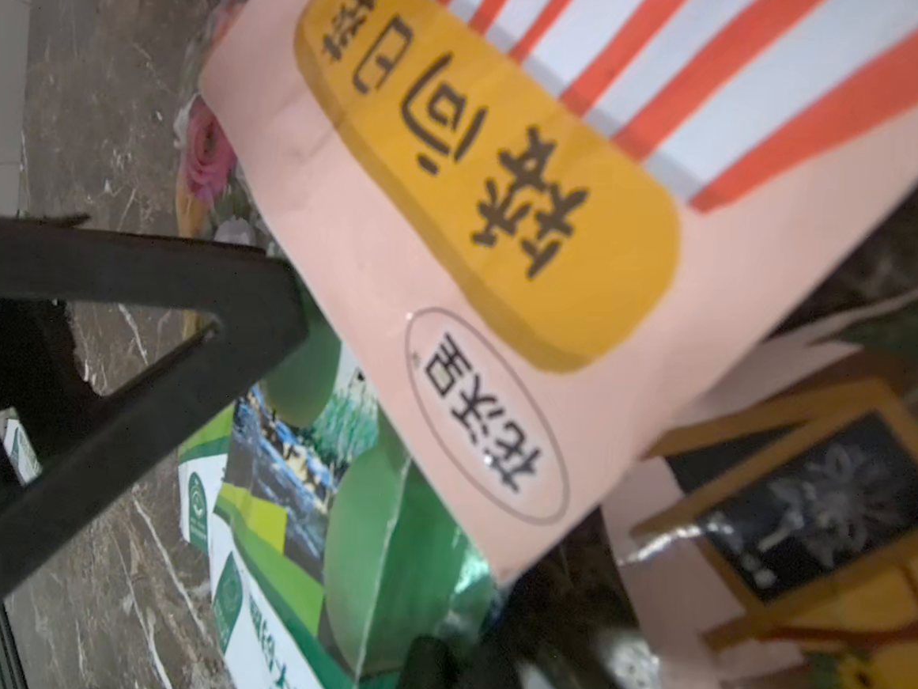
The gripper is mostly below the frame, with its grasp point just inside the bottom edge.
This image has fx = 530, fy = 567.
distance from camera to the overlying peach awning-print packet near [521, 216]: 7.2 centimeters
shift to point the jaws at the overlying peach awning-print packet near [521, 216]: 0.8 centimeters right, 7.1 centimeters up
